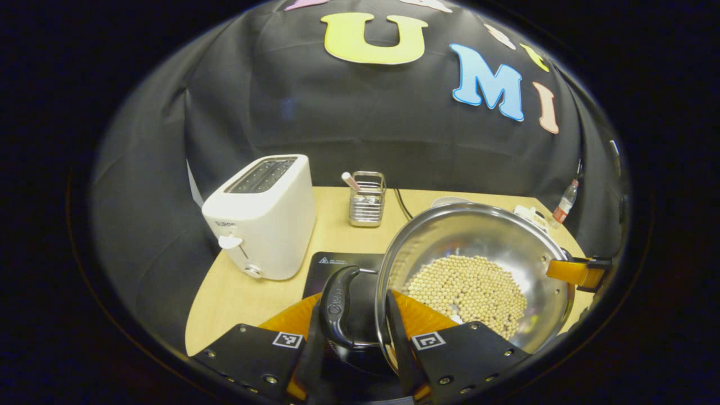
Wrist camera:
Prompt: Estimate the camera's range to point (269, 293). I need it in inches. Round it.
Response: Depth: 10 in.

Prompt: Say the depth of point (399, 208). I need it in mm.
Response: About 499 mm from the camera.

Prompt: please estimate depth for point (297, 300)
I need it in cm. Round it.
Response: Roughly 25 cm from the viewpoint.

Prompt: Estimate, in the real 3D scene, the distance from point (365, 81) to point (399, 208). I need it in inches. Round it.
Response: Straight line: 17 in.

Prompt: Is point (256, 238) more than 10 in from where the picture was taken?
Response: no

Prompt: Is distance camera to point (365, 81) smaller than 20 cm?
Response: no

